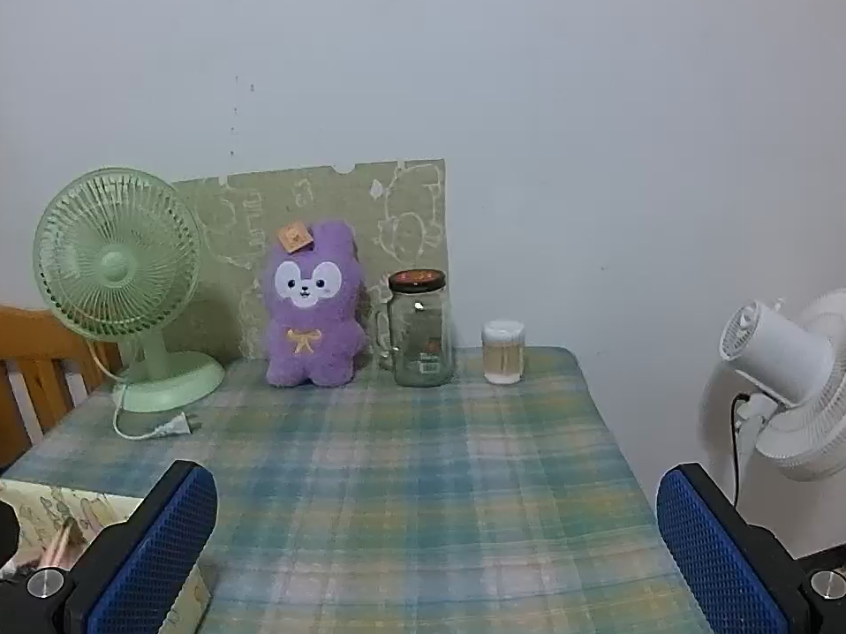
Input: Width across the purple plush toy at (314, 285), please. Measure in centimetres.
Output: 12.1cm
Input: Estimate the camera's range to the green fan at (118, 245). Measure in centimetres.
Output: 54.8cm
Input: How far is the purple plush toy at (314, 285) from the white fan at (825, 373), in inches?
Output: 27.7in
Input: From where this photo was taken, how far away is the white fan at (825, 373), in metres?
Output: 0.602m
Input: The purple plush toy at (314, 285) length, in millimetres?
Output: 184mm
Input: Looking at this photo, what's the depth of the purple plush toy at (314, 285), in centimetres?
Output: 69.5cm
